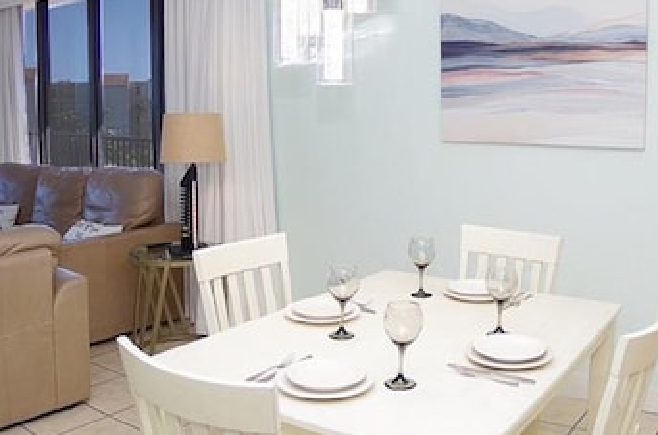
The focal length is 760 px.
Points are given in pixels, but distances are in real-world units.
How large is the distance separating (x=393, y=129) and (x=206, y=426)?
2.67m

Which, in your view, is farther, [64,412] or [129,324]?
[129,324]

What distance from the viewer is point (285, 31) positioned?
2.13 metres

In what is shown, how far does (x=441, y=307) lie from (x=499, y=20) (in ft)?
5.34

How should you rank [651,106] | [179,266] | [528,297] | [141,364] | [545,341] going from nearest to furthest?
[141,364] < [545,341] < [528,297] < [651,106] < [179,266]

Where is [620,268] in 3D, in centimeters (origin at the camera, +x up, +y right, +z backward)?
(-24, 135, -340)

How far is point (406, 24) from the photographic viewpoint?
3885 mm

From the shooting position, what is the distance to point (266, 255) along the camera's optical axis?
288cm

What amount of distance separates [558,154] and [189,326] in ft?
8.65

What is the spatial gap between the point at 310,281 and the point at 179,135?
1.13 metres

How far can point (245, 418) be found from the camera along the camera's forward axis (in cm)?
149

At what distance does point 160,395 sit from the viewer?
5.32 ft

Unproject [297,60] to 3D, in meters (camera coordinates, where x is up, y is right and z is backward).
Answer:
(0.45, -0.09, -2.16)

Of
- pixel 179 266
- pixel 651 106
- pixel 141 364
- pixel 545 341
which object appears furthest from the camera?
pixel 179 266

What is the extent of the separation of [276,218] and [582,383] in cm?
198

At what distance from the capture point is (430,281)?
2.93 m

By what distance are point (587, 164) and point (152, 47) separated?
3.23 m

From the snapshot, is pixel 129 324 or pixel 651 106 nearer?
pixel 651 106

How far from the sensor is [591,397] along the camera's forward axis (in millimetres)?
2565

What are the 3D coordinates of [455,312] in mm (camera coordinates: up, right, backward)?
(-324, 432, -2557)

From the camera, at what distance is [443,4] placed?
3.72m

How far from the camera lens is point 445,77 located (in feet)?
12.3

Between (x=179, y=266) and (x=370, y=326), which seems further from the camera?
(x=179, y=266)
